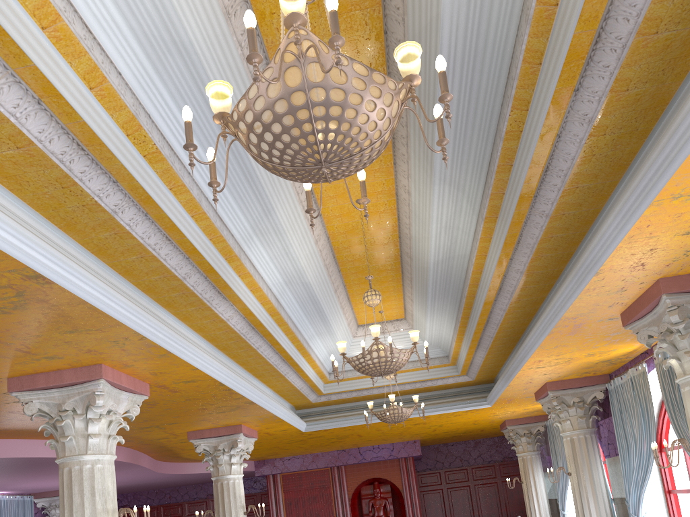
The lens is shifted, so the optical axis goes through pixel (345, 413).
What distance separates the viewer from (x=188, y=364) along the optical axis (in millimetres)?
6282

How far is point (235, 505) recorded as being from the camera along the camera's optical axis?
1066 centimetres

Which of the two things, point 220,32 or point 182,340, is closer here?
point 220,32

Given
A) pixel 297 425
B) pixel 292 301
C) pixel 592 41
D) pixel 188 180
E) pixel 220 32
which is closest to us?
pixel 592 41

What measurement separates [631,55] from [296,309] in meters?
5.52

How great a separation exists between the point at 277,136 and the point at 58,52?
179 centimetres

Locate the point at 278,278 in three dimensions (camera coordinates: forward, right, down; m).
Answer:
(7.12, -0.82, -1.67)

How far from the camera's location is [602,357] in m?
8.47

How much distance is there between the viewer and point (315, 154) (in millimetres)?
2287

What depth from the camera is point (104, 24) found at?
325 centimetres

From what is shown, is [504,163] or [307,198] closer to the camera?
[307,198]

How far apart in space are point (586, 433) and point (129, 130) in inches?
342

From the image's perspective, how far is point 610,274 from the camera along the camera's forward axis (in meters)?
5.06

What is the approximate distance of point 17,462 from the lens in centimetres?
990

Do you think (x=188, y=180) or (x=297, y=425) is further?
(x=297, y=425)

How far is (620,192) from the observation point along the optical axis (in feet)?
15.4

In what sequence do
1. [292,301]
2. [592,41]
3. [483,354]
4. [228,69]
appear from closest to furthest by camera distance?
1. [592,41]
2. [228,69]
3. [292,301]
4. [483,354]

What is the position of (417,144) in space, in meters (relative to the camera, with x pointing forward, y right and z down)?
(5.18, 0.65, -2.42)

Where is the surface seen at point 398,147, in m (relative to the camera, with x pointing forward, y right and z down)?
(5.55, 0.51, -2.56)

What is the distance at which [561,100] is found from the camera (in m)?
3.69

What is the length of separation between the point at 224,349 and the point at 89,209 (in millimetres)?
3705

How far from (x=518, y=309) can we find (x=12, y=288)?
5828 millimetres

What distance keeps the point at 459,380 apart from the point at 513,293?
503 cm
